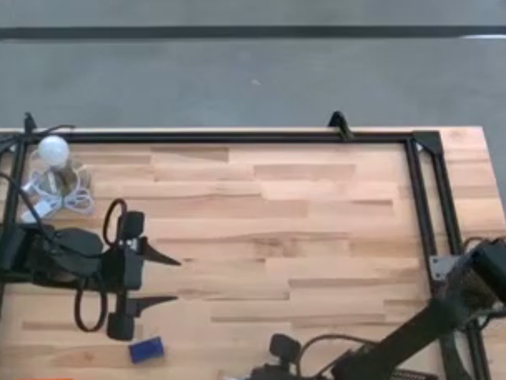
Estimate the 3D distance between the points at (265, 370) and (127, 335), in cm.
23.6
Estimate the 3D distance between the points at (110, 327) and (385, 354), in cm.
38.5
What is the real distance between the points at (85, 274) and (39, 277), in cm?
6.3
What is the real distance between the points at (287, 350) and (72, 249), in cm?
43.3
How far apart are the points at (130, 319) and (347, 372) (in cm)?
32.0
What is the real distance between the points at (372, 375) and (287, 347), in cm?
18.7
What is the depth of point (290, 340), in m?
0.91
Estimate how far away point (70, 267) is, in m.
0.65
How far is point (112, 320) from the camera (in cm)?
75.8
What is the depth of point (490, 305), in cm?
89.5
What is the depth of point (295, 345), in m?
0.92
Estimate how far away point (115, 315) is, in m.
0.75
